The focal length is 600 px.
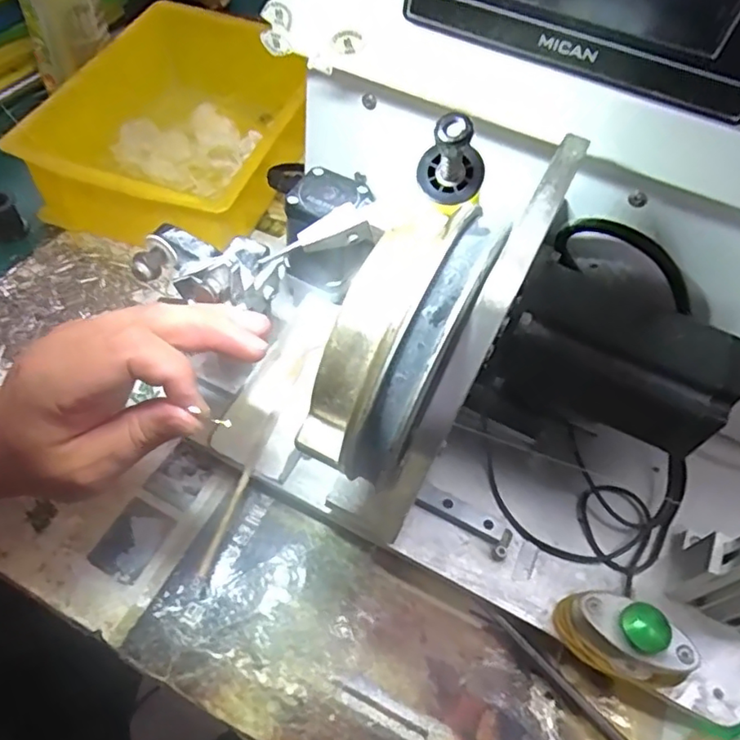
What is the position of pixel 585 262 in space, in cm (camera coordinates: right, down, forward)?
(12.1, -6.0, 35.3)

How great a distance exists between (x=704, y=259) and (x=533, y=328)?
96 millimetres

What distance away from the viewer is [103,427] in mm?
254

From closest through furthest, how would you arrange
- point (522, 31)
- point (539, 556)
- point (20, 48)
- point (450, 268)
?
point (450, 268), point (522, 31), point (539, 556), point (20, 48)

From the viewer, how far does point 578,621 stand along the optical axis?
30.7 cm

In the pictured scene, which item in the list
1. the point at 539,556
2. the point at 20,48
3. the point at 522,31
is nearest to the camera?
the point at 522,31

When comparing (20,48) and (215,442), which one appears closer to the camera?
(215,442)

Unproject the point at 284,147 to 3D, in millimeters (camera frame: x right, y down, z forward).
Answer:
(-68, -172, 467)

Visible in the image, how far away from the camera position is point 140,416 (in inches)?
10.05

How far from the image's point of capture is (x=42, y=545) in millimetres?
326

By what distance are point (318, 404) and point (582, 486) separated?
0.689 ft

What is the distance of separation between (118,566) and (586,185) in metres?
0.325

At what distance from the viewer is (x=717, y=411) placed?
0.299m

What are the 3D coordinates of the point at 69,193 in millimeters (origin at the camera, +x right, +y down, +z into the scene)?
(-218, -127, 421)

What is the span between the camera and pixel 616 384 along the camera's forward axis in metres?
0.315

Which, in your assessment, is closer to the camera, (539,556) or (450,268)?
(450,268)

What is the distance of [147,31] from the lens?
0.507 m

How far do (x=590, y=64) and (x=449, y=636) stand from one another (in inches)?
11.10

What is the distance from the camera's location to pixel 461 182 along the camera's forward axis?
9.85 inches

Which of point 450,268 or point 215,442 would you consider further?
point 215,442

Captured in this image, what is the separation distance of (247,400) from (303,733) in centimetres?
18.6

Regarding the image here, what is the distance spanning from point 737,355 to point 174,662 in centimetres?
32.3

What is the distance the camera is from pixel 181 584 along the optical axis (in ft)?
1.064
